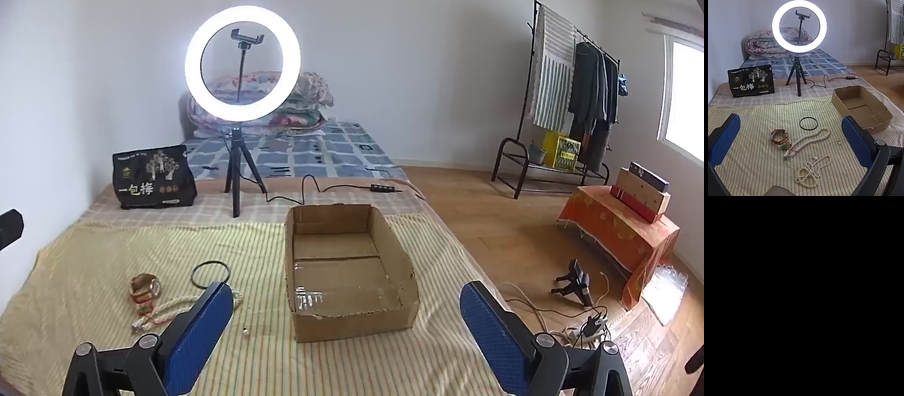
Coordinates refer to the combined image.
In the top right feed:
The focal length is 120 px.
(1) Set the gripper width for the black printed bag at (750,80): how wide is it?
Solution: 14.8 cm
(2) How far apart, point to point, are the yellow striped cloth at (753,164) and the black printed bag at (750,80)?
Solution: 41.7 cm
